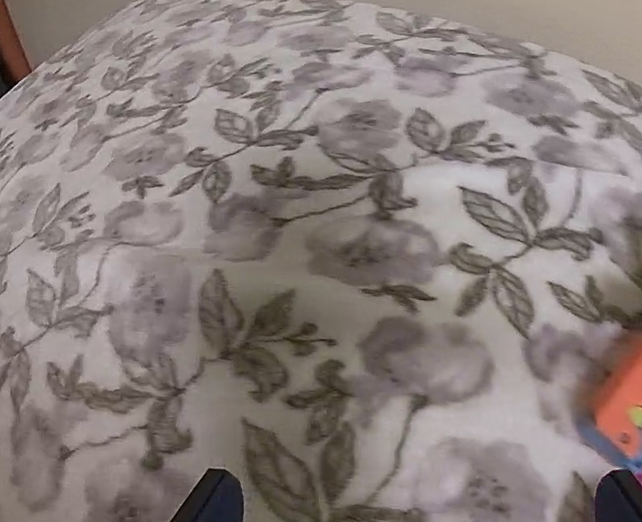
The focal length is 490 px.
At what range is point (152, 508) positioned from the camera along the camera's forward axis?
20.8 centimetres

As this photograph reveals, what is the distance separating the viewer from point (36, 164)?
1.326 feet

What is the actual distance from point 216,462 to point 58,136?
0.367 meters

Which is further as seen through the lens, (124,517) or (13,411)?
(13,411)

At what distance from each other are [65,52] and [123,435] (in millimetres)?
566

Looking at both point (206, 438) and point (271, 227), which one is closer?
point (206, 438)

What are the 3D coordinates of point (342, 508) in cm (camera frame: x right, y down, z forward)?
(0.6, 10.7, 19.5)

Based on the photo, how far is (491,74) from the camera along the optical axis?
368 mm

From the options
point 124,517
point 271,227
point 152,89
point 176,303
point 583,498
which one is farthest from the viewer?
point 152,89

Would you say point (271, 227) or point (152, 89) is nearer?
point (271, 227)

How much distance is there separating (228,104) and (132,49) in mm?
226

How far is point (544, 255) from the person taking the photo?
25.7 centimetres

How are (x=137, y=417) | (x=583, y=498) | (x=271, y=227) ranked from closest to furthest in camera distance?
(x=583, y=498), (x=137, y=417), (x=271, y=227)

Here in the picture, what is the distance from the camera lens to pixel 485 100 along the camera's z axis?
0.348 meters

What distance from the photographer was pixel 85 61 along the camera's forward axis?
523mm

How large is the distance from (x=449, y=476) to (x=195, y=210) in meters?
0.227

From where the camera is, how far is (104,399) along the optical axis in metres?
0.247

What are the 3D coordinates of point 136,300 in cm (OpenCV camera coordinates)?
(-11.2, 2.0, 28.1)

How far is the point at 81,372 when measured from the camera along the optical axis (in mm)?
260

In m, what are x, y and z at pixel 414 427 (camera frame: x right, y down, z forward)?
(0.042, 0.076, 0.212)

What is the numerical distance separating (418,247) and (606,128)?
189mm

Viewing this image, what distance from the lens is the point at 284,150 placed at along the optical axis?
34.1 centimetres

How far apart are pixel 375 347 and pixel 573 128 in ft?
0.746
